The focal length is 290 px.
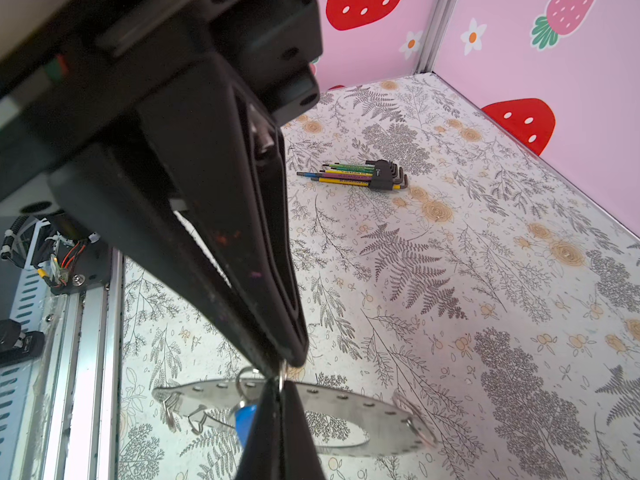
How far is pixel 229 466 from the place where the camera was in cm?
27.5

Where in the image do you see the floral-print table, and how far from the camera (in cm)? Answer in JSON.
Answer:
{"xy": [501, 295], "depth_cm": 41.3}

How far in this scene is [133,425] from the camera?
281 millimetres

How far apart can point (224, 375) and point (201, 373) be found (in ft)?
0.085

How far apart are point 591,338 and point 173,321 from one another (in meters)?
0.493

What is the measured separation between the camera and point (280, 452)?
67mm

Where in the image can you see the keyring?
(242, 386)

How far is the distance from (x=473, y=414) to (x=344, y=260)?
0.678 feet

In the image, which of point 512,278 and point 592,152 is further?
point 592,152

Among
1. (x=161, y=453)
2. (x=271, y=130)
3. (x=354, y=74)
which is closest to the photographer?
(x=271, y=130)

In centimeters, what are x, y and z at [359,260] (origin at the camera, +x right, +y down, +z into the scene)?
(5.1, 2.5, 42.1)

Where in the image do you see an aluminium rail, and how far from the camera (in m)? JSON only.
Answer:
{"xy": [92, 340], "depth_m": 0.319}

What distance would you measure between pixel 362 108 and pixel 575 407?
54.5cm

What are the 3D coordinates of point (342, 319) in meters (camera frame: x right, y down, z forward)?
(0.024, 0.090, 0.370)

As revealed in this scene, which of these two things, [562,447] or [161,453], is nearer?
[161,453]

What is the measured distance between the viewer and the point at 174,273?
0.240 ft

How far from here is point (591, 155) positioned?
54.4cm

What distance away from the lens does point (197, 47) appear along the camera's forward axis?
0.059 m

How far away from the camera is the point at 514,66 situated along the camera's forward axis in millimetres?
612

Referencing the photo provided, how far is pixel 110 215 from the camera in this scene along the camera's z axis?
0.065 m
